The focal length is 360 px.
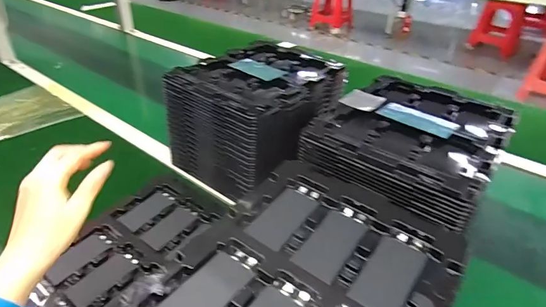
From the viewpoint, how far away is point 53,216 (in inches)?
13.22

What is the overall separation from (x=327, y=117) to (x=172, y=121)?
0.284 m

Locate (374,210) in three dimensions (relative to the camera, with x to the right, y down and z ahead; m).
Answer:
(0.108, 0.061, 0.391)

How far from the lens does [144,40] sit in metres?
1.406

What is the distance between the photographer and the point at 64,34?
1360mm

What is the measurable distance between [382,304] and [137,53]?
4.575 ft

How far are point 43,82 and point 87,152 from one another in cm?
74.1

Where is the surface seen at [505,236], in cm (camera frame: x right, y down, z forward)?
(37.8, 13.4, 60.8)

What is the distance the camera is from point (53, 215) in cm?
33.6

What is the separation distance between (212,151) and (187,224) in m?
0.124

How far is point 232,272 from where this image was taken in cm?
33.2

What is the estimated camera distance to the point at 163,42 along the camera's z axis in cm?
145.0

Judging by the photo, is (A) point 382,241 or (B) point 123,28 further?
(B) point 123,28

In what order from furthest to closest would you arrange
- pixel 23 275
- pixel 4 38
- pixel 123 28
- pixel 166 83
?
1. pixel 123 28
2. pixel 4 38
3. pixel 166 83
4. pixel 23 275

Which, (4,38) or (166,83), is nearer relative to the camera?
(166,83)

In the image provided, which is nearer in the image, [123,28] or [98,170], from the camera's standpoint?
[98,170]

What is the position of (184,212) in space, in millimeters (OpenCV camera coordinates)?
(-146, 97, 595)

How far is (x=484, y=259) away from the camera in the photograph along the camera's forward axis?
2.009 ft

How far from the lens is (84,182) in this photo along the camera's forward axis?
1.196 feet

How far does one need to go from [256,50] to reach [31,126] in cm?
57.4

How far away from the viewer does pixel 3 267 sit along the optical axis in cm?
30.9

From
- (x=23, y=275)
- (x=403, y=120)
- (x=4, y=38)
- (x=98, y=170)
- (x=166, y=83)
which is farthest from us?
(x=4, y=38)

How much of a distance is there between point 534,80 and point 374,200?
2.525 meters
